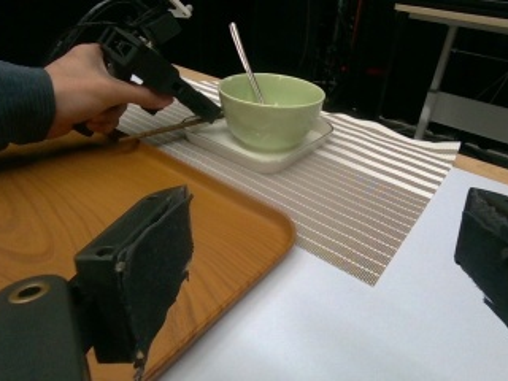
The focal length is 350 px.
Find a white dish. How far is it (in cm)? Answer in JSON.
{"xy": [211, 137], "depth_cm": 42.0}
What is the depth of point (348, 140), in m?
0.457
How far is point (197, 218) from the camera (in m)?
0.289
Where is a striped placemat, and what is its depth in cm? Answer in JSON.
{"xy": [354, 192], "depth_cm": 35.0}
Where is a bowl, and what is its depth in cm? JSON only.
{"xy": [270, 126], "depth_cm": 36.2}
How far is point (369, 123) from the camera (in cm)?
52.2
